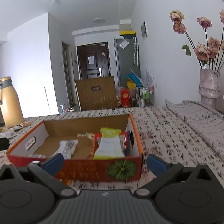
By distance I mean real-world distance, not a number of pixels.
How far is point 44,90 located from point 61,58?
1.095 metres

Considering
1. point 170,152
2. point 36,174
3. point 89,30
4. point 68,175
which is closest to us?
point 36,174

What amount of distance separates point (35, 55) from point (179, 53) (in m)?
2.846

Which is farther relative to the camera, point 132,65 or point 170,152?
point 132,65

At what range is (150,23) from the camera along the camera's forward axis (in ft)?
5.179

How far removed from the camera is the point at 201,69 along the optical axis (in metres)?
0.540

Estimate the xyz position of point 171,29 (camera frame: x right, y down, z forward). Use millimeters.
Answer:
(625, -873, 1024)

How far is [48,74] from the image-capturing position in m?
2.541

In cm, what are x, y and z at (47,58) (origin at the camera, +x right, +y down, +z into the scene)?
(-140.4, -123.4, 242.9)

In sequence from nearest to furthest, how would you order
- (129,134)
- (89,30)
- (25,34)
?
(129,134), (25,34), (89,30)

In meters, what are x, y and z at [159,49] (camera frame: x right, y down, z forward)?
(0.649, -0.860, 1.517)

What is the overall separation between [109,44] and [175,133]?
466.7 centimetres

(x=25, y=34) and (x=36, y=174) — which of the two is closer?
(x=36, y=174)

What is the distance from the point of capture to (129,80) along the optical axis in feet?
9.512

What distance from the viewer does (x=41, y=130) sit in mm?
412

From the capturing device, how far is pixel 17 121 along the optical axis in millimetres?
620

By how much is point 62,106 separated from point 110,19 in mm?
3051

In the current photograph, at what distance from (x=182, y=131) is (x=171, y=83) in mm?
1074

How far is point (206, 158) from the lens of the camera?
259 millimetres

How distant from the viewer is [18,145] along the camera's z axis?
284mm

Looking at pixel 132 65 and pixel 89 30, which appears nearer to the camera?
pixel 132 65

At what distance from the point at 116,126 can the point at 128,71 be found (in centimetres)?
278.5

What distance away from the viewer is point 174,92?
1.290 metres
